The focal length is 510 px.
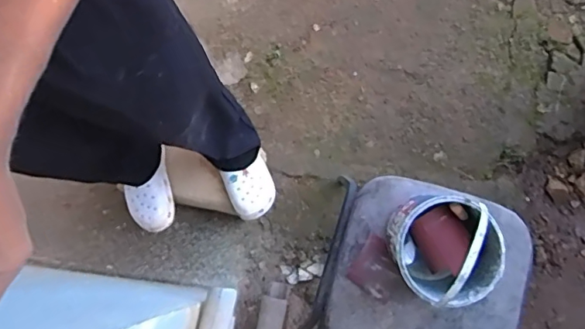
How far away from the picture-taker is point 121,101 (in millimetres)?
656

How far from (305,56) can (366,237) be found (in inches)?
29.60

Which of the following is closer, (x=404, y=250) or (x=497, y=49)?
(x=404, y=250)

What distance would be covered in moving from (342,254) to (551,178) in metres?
0.845

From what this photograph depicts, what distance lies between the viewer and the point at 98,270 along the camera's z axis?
4.782ft

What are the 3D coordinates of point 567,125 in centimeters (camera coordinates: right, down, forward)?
(86.8, -12.4, 151.2)

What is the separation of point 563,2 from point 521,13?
15.4 cm

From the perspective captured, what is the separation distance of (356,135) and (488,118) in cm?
42.2

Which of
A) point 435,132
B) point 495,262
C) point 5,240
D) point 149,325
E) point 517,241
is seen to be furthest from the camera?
point 435,132

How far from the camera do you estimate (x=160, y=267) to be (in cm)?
147.1

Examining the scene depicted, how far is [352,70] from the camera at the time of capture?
1599mm

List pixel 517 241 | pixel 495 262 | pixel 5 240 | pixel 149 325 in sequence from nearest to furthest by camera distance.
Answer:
pixel 5 240 → pixel 149 325 → pixel 495 262 → pixel 517 241

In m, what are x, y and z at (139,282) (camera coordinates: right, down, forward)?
(-0.395, 0.302, 1.439)

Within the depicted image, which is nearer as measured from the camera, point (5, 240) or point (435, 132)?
point (5, 240)

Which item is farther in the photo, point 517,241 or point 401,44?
point 401,44

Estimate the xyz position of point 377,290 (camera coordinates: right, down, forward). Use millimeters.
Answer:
(179, 252, 1059)

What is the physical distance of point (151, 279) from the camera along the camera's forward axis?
1.460 m

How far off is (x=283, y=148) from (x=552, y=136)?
0.841 meters

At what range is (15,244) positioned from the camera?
1.162 ft

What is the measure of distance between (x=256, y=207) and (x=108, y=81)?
706 mm

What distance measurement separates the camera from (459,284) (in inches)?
31.05

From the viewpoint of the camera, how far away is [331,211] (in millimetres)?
1503

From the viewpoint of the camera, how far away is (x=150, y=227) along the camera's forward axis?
1314 millimetres
